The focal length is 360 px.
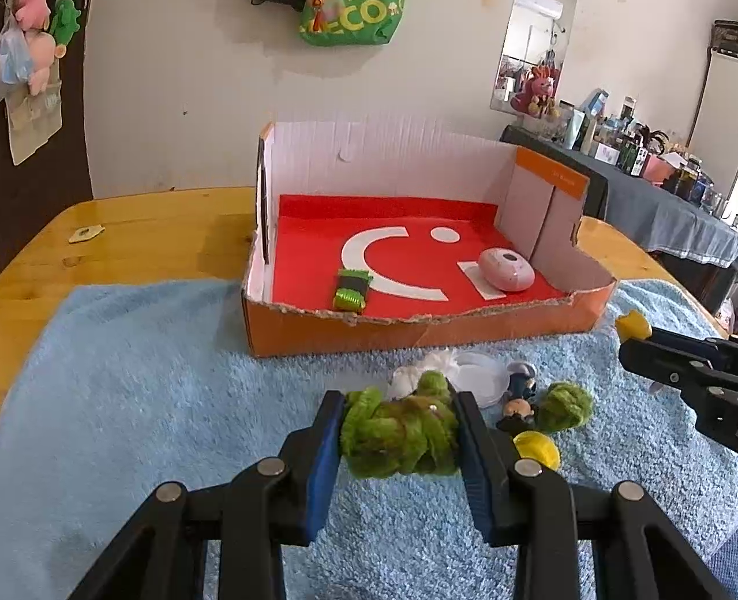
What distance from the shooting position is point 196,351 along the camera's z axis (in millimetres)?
220

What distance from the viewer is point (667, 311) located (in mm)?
325

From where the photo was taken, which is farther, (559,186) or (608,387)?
(559,186)

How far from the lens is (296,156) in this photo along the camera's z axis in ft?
1.13

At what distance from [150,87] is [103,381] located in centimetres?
145.6

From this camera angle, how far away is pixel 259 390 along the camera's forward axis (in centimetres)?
20.3

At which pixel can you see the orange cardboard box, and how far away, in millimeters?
(427, 335), 226 millimeters

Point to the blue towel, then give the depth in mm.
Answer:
[139, 372], 198 mm

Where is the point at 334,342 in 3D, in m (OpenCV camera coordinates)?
(-0.021, 0.026, 0.219)

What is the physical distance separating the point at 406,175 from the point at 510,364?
251mm

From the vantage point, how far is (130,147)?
3.895 feet

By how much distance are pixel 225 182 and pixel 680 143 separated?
237.9cm

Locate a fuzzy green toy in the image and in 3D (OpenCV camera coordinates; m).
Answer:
(399, 430), at (0.009, 0.040, 0.102)

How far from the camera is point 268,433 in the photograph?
0.18m

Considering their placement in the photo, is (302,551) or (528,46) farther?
(528,46)

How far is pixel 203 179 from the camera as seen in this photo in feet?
4.39

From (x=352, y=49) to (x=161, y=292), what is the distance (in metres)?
1.25

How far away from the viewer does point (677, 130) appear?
1266 mm

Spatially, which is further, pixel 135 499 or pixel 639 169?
pixel 639 169

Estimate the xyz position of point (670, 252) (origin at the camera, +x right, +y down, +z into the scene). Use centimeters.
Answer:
(109.9, -18.9, 94.2)

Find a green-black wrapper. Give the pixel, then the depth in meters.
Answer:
[351,289], 0.261 meters
